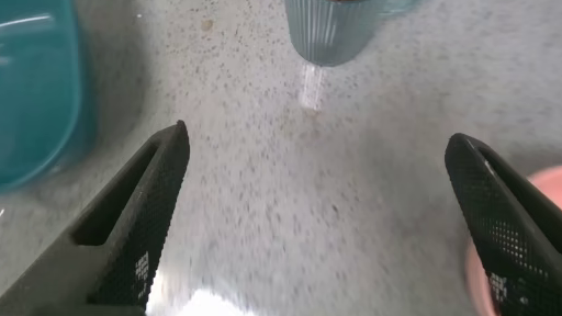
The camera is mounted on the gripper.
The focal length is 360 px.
From the viewpoint of this photo, point [328, 134] is 315 mm away.
Point [453, 259] has a depth from the camera of 289 mm.
Looking through the camera, point [282, 94] is about 324 mm away.
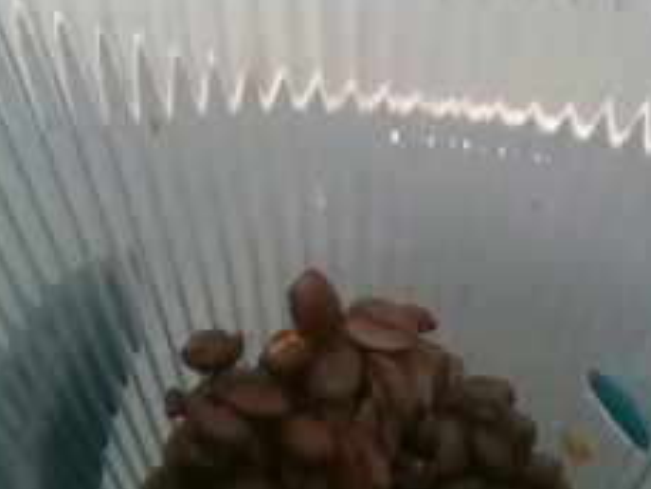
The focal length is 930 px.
From the viewpoint of this photo, point [513, 112] is 139 mm away.
Point [149, 231] has a depth from the camera of 127 mm.
Looking through the camera, point [27, 112] is about 108 mm away.
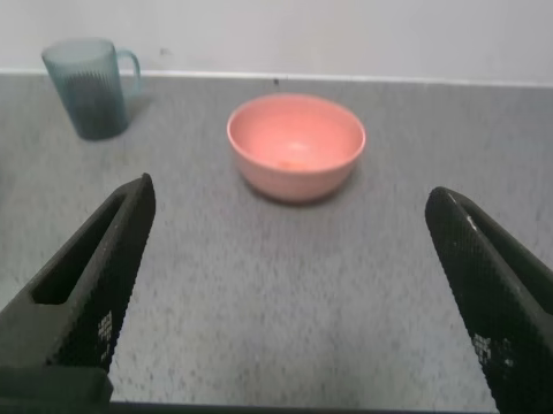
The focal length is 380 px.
From the viewpoint of this photo, point [218, 208] is 412 mm away.
Point [456, 386] has a depth from the camera of 284 mm.
Looking through the camera, point [546, 248] is about 393 mm away.
